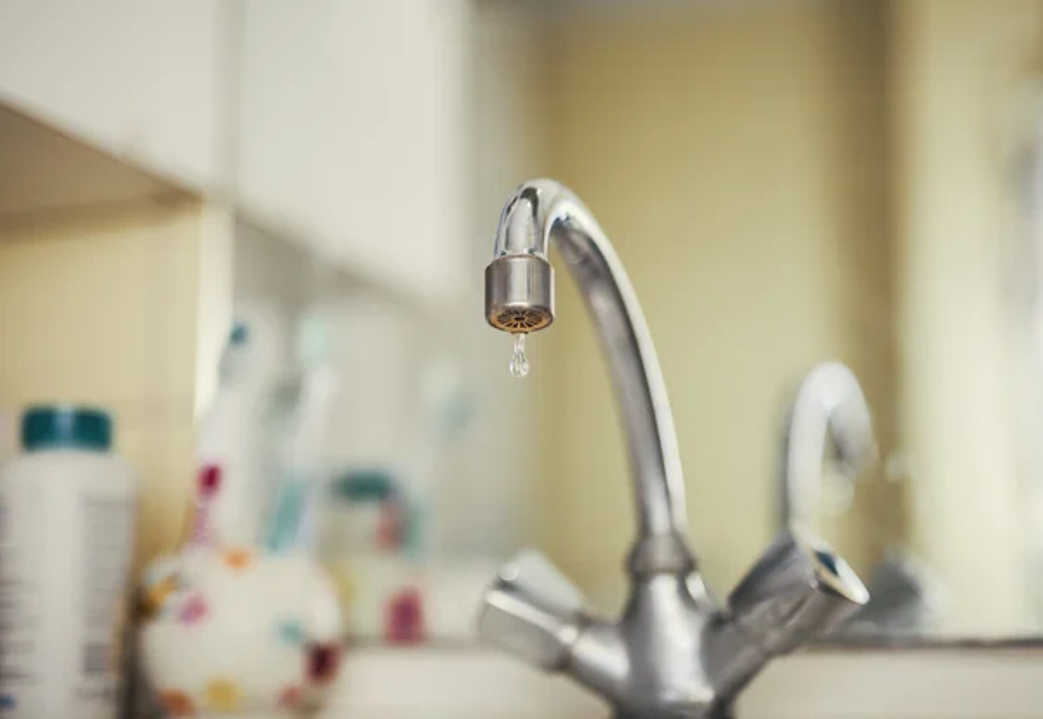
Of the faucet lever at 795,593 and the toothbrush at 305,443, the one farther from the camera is the toothbrush.
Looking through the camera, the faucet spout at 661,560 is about 658 millimetres away.
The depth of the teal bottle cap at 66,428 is 697 millimetres.
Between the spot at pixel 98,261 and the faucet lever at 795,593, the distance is 370 millimetres.
